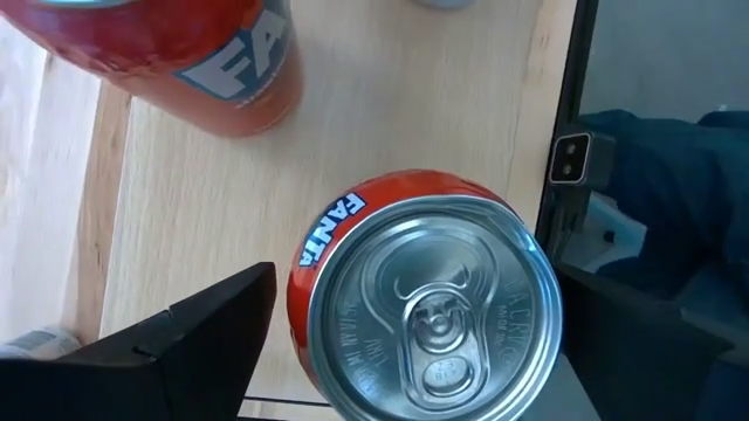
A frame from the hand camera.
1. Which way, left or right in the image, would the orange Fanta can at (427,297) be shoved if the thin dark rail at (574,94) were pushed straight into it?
left
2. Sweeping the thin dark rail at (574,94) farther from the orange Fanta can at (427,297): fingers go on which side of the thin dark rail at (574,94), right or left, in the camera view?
left
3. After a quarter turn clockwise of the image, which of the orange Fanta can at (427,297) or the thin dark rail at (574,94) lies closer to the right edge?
the thin dark rail
